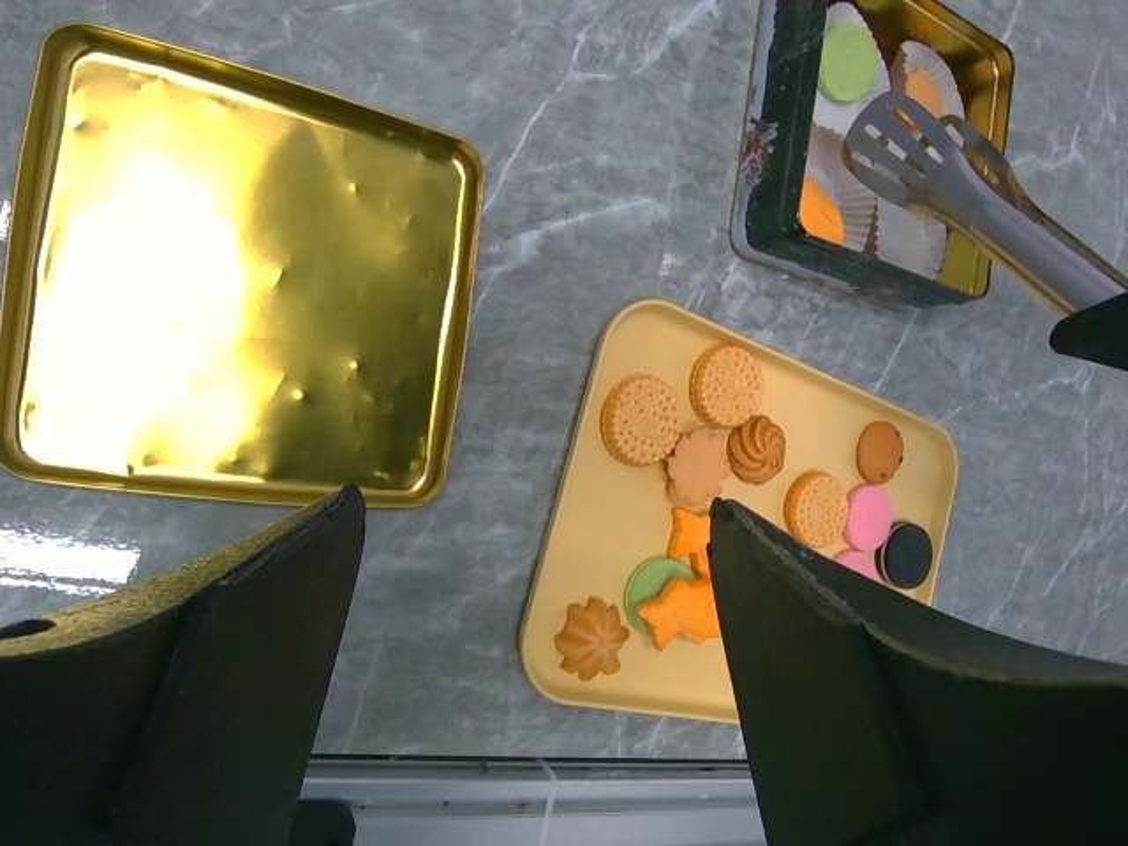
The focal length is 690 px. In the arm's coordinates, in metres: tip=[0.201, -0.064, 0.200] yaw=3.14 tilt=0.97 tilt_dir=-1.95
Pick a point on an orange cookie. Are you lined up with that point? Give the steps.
Orange cookie: pixel (816, 510)
Where the gripper would land, going straight down: (357, 463)
Offset right in the picture ≈ 0.282 m
Offset up in the picture ≈ -0.035 m
Picture right, in the arm's axes = (cos(yaw), sin(yaw)) = (cos(3.14), sin(3.14)) = (-1.000, 0.002)
Picture up, in the arm's axes = (-sin(yaw), cos(yaw)) = (-0.002, -1.000)
Move = offset right × picture right + offset up × picture up = 0.282 × (-1.000, 0.002) + (-0.035) × (-0.002, -1.000) = (-0.282, 0.036) m
Target = tip + move = (0.201, -0.064) + (-0.282, 0.036) = (-0.081, -0.028) m
Distance to move = √((-0.282)² + 0.036²) = 0.284 m
Lined up (within 0.02 m)? 0.284 ≥ 0.02, so no
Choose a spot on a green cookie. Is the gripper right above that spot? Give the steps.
Green cookie: pixel (656, 571)
Where the gripper would land, going straight down: (357, 463)
Offset right in the picture ≈ 0.162 m
Offset up in the picture ≈ -0.064 m
Picture right, in the arm's axes = (cos(yaw), sin(yaw)) = (cos(3.14), sin(3.14)) = (-1.000, 0.002)
Picture up, in the arm's axes = (-sin(yaw), cos(yaw)) = (-0.002, -1.000)
Move = offset right × picture right + offset up × picture up = 0.162 × (-1.000, 0.002) + (-0.064) × (-0.002, -1.000) = (-0.162, 0.064) m
Target = tip + move = (0.201, -0.064) + (-0.162, 0.064) = (0.039, 0.000) m
Distance to move = √((-0.162)² + 0.064²) = 0.174 m
Lined up (within 0.02 m)? 0.174 ≥ 0.02, so no
